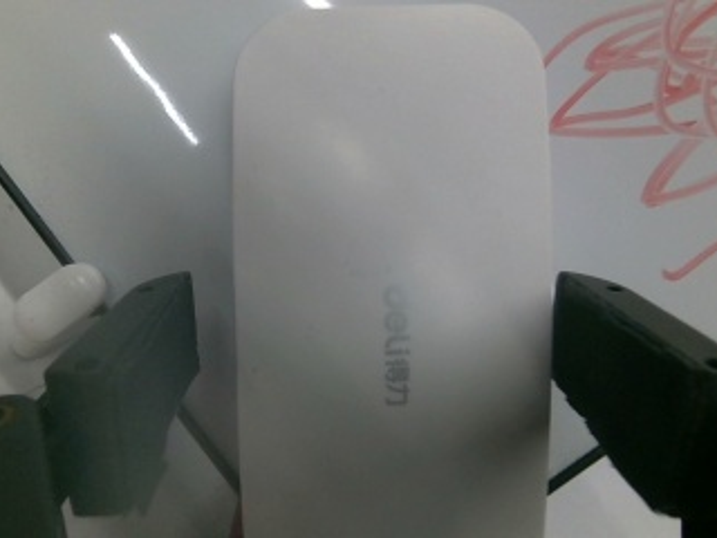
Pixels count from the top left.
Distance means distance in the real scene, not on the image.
The vector from the spot at (404,225) to the spot at (511,229) has a length of 0.8 in.
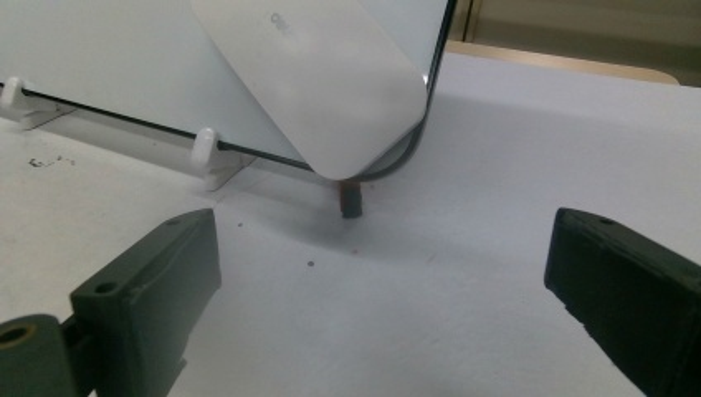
The vector from the spot at (157,290) to the spot at (19,224) has a length of 7.5 in.
